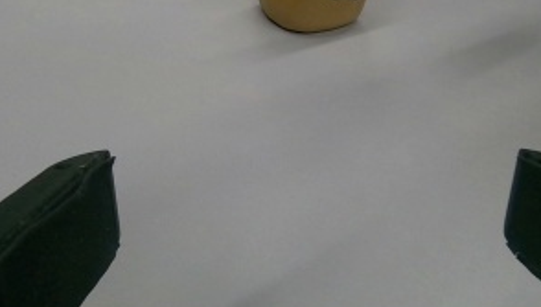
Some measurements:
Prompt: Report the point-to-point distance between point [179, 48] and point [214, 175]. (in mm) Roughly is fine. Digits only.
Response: 116

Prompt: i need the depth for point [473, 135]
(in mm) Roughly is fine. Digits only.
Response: 231

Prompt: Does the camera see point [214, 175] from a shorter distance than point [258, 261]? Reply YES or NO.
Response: NO

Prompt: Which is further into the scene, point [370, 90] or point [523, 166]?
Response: point [370, 90]

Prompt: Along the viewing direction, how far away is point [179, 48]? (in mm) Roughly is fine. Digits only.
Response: 262

